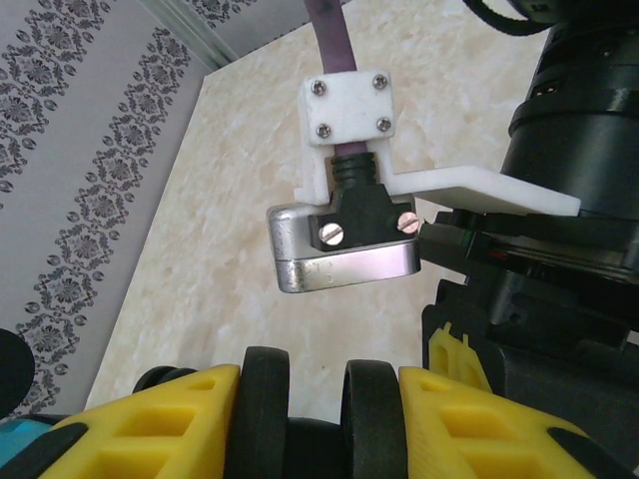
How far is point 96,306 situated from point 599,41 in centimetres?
55.5

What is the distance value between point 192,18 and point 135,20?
9.0 centimetres

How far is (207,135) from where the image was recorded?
23.11 inches

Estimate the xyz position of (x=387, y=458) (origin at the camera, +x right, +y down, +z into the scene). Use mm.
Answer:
(13, 37, 67)

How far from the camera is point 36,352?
0.449 metres

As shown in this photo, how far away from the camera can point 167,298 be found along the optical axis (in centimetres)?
47.2

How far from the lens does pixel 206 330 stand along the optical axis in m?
0.406

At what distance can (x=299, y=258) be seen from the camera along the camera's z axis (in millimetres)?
98

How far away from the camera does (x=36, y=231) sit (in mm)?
461

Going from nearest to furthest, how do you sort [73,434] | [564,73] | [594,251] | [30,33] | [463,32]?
[73,434]
[594,251]
[564,73]
[463,32]
[30,33]

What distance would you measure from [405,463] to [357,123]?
6.8cm

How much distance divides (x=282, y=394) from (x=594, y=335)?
9.0 centimetres

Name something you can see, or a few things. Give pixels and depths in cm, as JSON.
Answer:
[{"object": "black twin wheel", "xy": [265, 390], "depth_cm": 7.7}]

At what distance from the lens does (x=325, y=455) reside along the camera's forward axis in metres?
0.076

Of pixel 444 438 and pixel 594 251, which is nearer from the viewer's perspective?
pixel 444 438

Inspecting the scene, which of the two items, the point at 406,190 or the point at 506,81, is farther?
the point at 506,81

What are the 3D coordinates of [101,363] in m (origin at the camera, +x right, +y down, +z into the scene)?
(-0.272, 0.156, 0.501)

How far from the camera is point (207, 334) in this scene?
1.320ft
